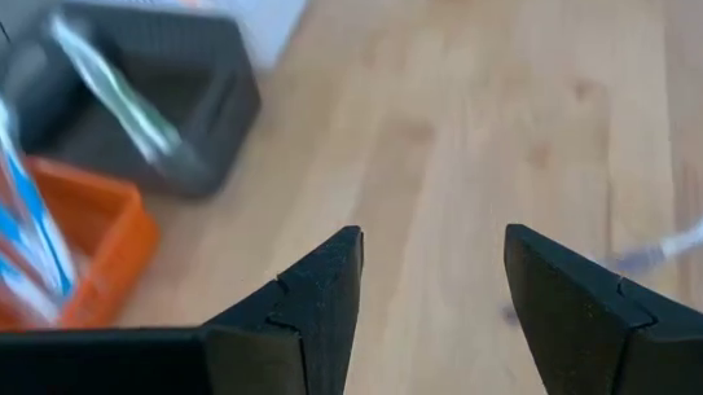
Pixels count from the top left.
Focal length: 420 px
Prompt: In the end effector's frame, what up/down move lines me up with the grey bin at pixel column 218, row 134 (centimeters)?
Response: It's 3.1 cm down in the gripper's frame.

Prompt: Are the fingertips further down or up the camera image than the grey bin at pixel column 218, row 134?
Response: The fingertips are further down in the camera image.

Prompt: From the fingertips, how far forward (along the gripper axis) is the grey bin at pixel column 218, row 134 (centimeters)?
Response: Approx. 21.4 cm.

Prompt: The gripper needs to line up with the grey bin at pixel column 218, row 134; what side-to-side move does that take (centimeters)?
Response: Should be 14.4 cm to the left.

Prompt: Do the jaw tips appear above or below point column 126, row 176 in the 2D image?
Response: The jaw tips appear below point column 126, row 176 in the 2D image.

